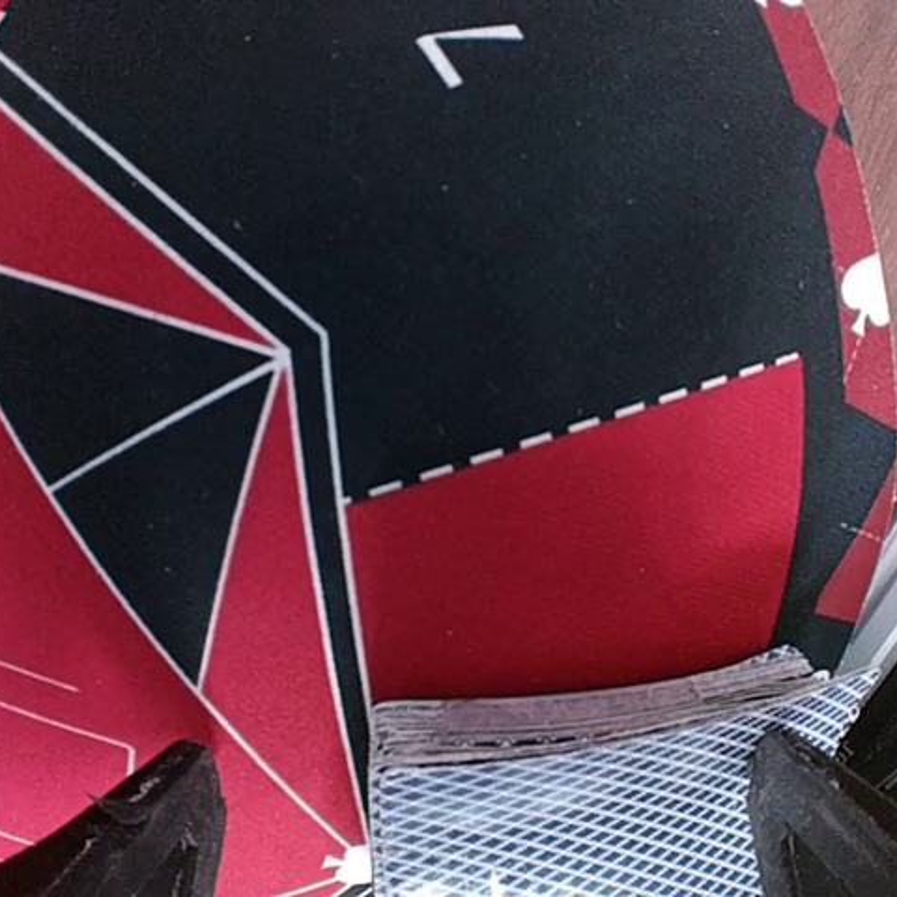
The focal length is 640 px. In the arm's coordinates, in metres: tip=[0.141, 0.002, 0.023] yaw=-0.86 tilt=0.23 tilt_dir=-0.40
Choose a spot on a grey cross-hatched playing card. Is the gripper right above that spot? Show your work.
Grey cross-hatched playing card: pixel (619, 798)
Going straight down, the gripper lands at: (484, 782)
Error right in the image ≈ 0.023 m
Error up in the image ≈ -0.008 m
Image right, in the arm's axes = (cos(yaw), sin(yaw)) = (cos(-0.86), sin(-0.86)) = (0.652, -0.758)
Image up, in the arm's axes = (-sin(yaw), cos(yaw)) = (0.758, 0.652)
Move = error right × image right + error up × image up = 0.023 × (0.652, -0.758) + (-0.008) × (0.758, 0.652) = (0.009, -0.023) m
Goal = tip + move = (0.141, 0.002) + (0.009, -0.023) = (0.150, -0.021) m
Length of the move = √(0.009² + (-0.023)²) = 0.025 m
Lined up (within 0.02 m)? 0.025 ≥ 0.02, so no
